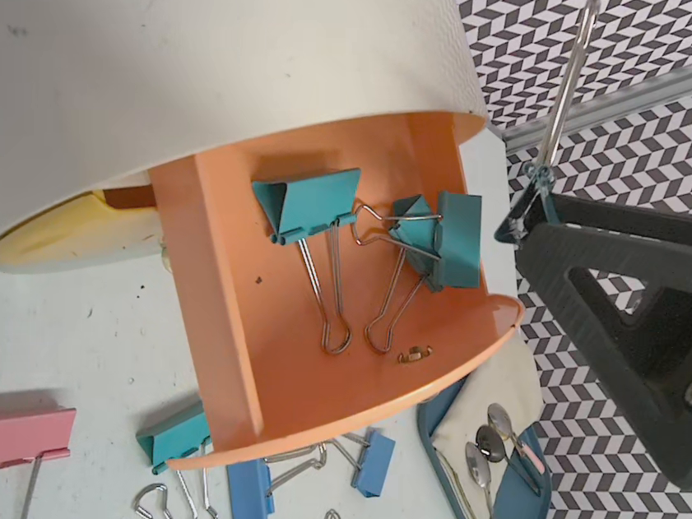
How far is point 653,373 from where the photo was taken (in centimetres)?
16.1

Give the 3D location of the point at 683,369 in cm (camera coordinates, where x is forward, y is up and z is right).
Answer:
(15.5, -3.1, 10.1)

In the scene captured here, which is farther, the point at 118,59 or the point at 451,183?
the point at 451,183

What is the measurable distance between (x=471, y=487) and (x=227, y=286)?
1.819 ft

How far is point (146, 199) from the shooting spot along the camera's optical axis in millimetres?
207

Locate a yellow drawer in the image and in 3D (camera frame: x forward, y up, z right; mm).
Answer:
(70, 234), at (216, 9, -99)

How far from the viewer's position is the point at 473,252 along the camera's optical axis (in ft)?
1.05

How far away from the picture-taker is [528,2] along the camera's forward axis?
0.67 m

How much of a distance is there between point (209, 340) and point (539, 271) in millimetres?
117

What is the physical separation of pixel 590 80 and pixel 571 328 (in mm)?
780

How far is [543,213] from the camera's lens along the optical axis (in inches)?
7.94

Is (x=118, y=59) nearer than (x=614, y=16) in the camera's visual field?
Yes

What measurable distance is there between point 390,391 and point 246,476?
9.84 inches

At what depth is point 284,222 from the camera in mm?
241

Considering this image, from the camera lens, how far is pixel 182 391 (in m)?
0.41

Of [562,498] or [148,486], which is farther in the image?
[562,498]

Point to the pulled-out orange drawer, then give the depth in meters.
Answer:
(266, 312), 0.239 meters

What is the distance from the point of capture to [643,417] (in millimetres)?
156

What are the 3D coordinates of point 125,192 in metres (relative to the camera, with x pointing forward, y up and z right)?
(0.203, 0.022, -0.075)
